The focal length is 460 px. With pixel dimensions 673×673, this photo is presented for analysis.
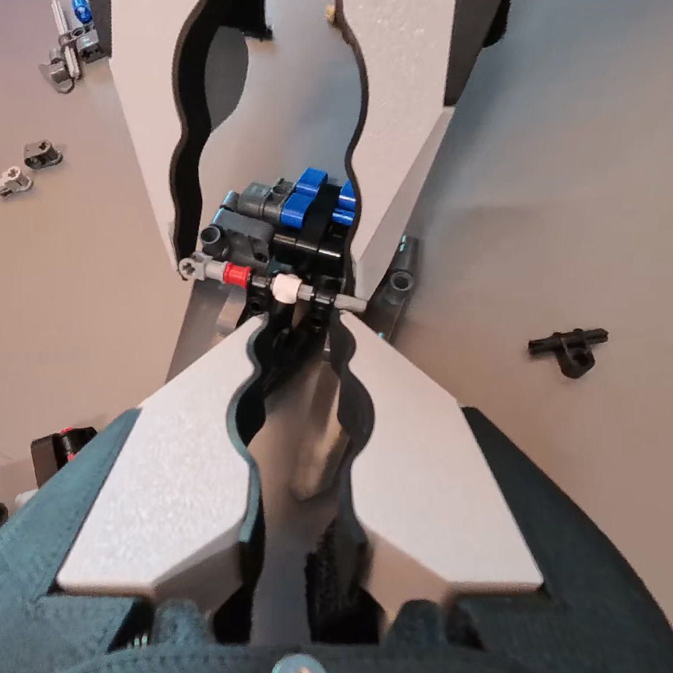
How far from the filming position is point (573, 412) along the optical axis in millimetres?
153

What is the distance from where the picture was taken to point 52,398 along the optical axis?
16.6 cm

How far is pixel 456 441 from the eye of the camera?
0.086m

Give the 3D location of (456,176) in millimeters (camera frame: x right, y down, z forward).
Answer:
(46, -62, 190)

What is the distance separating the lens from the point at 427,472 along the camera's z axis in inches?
3.12

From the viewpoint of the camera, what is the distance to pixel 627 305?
165mm

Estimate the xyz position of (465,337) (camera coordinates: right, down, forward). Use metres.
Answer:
(0.044, 0.001, 0.165)

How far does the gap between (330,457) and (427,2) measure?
0.123 metres

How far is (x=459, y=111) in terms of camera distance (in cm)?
20.2

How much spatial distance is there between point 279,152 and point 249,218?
60 mm

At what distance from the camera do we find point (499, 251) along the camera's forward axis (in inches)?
6.93

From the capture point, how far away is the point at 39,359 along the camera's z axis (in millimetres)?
173

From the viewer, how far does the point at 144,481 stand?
0.243 ft

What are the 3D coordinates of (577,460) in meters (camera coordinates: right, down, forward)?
(0.075, 0.039, 0.147)
